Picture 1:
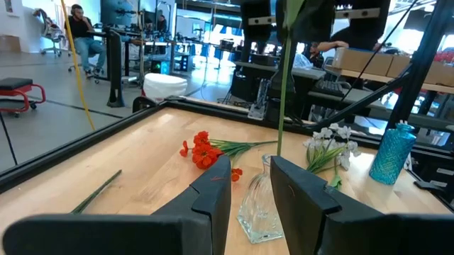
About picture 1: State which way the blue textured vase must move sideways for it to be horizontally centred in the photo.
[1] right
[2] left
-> [2] left
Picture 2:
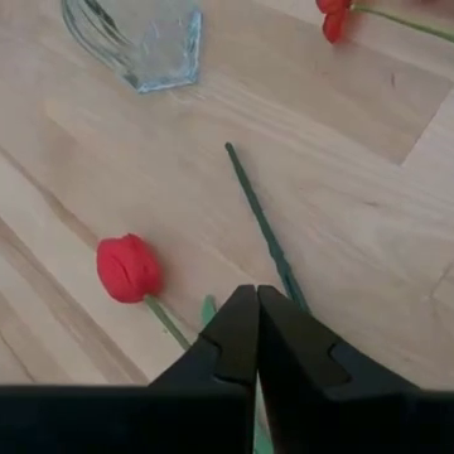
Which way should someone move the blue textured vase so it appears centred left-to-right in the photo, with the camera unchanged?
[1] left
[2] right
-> [2] right
